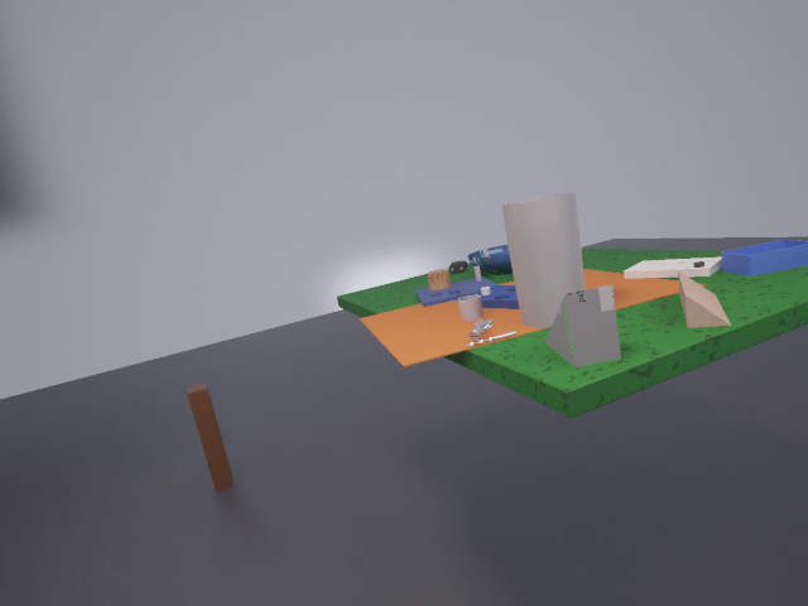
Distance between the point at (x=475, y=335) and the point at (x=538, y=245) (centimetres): 13.4 centimetres
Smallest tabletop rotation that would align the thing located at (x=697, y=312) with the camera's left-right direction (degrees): 65 degrees
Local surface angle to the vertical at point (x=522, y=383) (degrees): 0 degrees
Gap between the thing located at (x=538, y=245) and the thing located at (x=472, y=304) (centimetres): 7.2 centimetres
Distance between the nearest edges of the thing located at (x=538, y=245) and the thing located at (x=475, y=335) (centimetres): 4.0 centimetres
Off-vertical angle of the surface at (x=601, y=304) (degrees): 0 degrees
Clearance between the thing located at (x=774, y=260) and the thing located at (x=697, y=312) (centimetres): 10.3 centimetres
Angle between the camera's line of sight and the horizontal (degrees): 11 degrees
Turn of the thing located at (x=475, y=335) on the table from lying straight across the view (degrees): 58 degrees
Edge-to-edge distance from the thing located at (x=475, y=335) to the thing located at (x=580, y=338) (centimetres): 8.1 centimetres
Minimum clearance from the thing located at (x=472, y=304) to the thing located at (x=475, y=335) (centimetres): 6.8 centimetres
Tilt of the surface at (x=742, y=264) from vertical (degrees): 0 degrees
